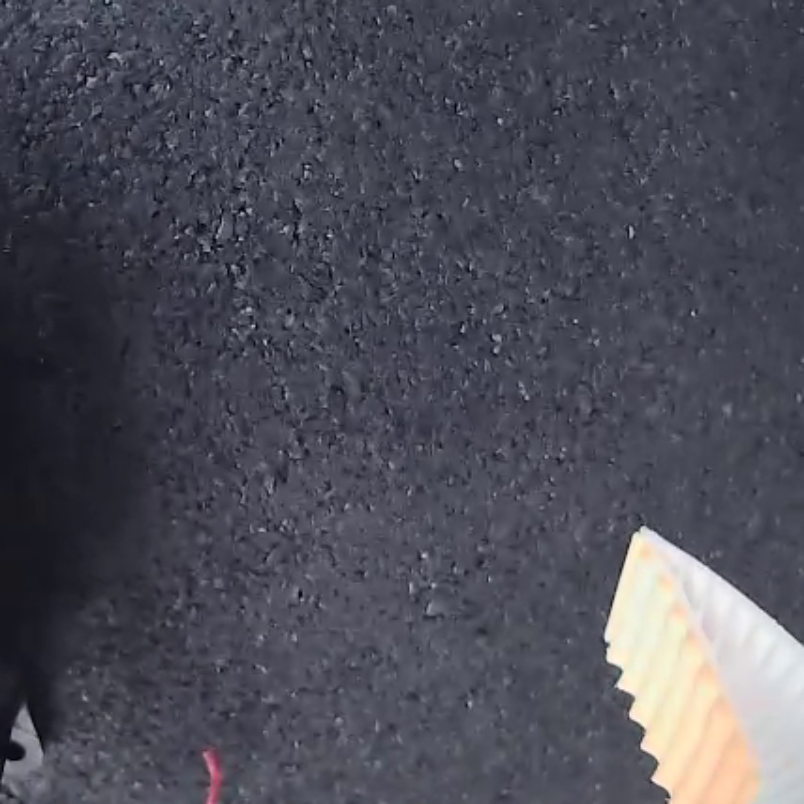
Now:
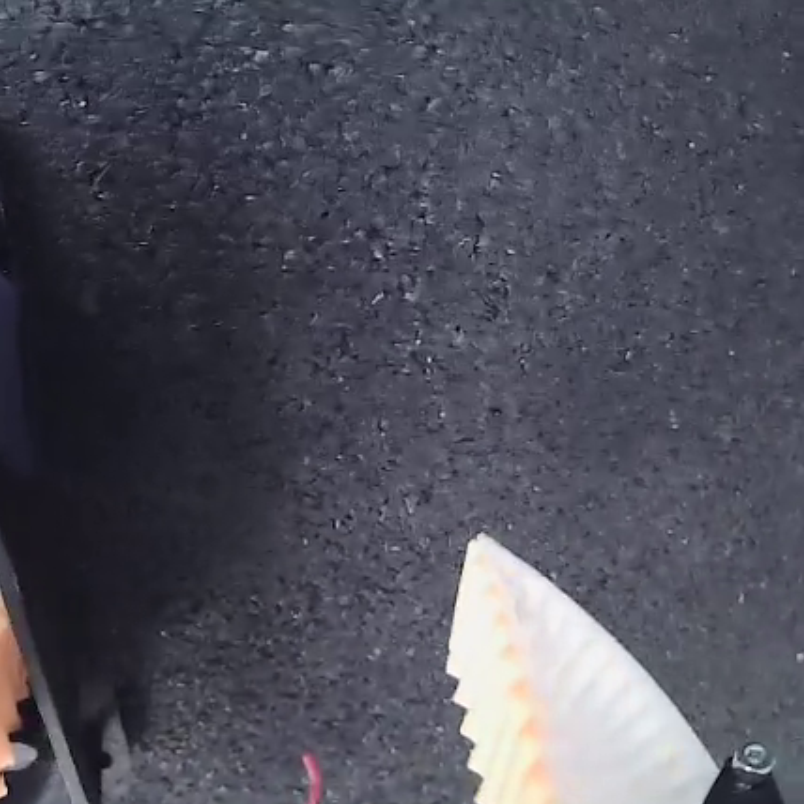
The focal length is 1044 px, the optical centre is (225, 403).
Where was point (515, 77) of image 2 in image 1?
[316, 77]
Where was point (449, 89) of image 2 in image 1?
[256, 94]
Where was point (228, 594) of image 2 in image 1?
[112, 579]
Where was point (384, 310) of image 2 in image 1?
[218, 298]
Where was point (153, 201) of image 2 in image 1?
[11, 213]
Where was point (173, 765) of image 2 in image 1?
[86, 758]
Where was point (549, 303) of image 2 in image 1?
[375, 282]
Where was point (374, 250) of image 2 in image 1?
[203, 244]
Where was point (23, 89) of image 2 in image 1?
out of view
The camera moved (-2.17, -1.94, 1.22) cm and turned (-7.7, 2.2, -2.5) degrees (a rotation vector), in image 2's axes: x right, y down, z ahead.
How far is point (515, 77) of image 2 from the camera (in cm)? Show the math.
In image 1: (316, 77)
Lens distortion: too large to triangulate
Estimated depth ≈ 9.8 cm
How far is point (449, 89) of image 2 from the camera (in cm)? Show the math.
In image 1: (256, 94)
Lens distortion: too large to triangulate
Estimated depth ≈ 9.9 cm
